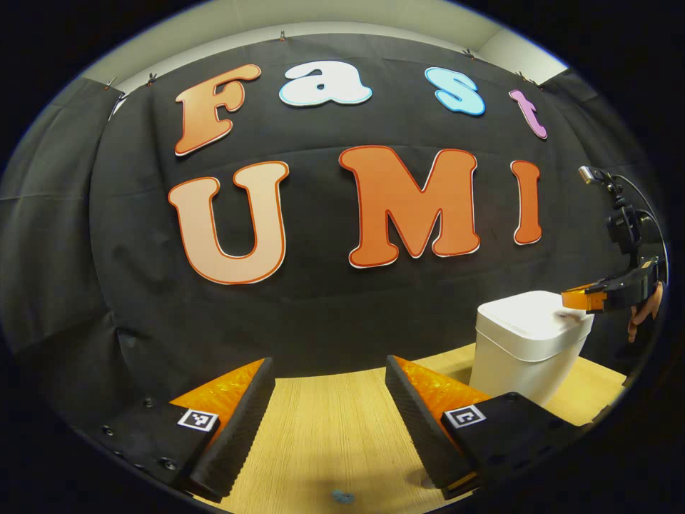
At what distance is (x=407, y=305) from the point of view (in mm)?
558

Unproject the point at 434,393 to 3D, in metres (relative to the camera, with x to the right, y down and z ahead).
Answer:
(0.048, 0.076, 0.088)

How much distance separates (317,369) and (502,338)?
0.486 m

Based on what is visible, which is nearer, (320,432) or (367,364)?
(320,432)

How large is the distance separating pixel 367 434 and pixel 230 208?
0.661m

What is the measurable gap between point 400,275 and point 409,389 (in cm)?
45.8

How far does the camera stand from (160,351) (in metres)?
0.432

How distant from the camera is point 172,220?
0.477 m

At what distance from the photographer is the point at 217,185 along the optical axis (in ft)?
1.491

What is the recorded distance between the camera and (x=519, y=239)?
0.546m

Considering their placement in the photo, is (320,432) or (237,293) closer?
(320,432)

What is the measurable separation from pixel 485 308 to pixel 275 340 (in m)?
0.502

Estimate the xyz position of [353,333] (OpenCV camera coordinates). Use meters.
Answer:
(0.030, 0.221, 0.557)

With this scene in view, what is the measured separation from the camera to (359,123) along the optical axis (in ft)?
1.488

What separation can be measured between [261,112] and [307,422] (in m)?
0.850

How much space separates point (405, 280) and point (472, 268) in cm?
19.6

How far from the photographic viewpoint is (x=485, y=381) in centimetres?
32.7

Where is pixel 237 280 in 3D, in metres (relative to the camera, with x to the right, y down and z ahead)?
(-0.251, 0.065, 0.507)

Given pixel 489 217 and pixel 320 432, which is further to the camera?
pixel 489 217

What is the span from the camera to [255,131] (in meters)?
0.436

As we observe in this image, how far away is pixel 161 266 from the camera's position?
46.9 centimetres
